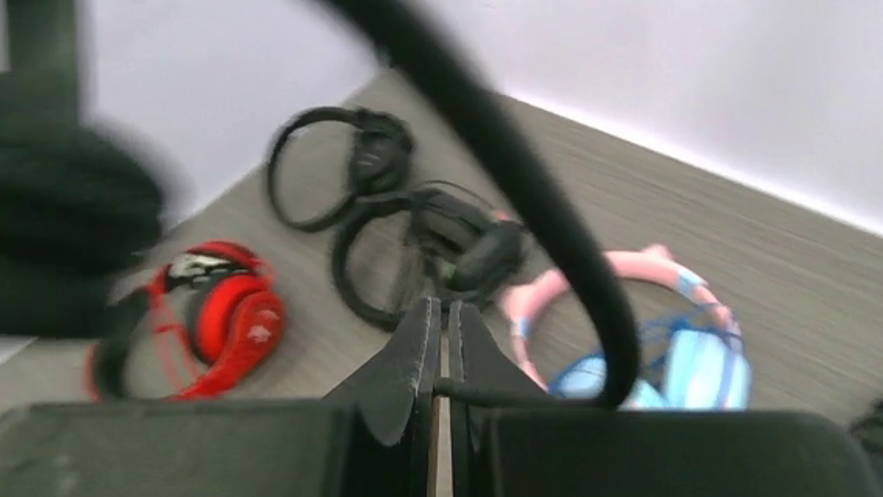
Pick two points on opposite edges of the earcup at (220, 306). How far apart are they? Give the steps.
True span ≈ 8.0 cm
Endpoints: (190, 349), (244, 273)
Span in the image = sqrt((244 - 190)^2 + (349 - 273)^2) = 93 px
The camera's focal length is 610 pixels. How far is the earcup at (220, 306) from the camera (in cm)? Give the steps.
Depth = focal length * true span / span in the image = 610 * 8.0 / 93 = 52.5 cm
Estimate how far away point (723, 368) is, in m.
0.428
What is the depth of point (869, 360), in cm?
49.1
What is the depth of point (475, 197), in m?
0.680
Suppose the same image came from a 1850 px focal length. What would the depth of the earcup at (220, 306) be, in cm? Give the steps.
Depth = focal length * true span / span in the image = 1850 * 8.0 / 93 = 159.1 cm
